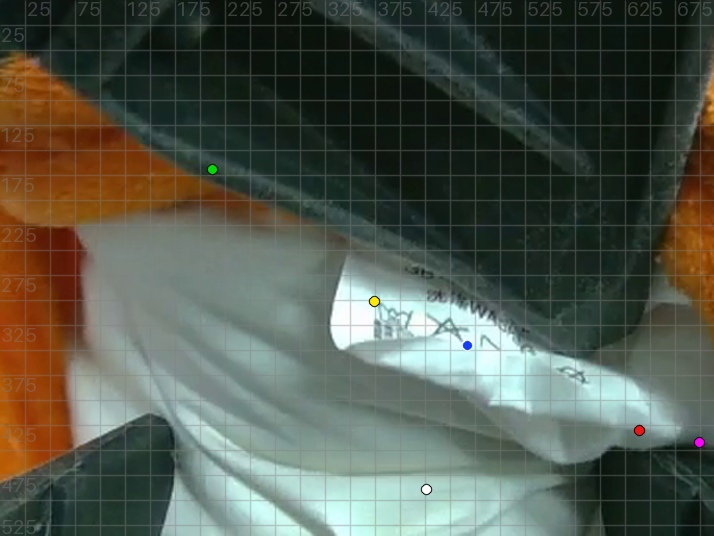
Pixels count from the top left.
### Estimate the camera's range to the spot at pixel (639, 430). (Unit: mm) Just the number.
108

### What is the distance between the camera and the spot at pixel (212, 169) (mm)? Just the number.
80

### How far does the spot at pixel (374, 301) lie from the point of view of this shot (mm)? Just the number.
106

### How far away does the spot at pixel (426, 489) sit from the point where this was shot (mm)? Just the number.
121

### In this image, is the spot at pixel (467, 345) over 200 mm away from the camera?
nope

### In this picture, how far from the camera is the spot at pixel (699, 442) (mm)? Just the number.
108

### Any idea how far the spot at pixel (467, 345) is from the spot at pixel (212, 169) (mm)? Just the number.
43

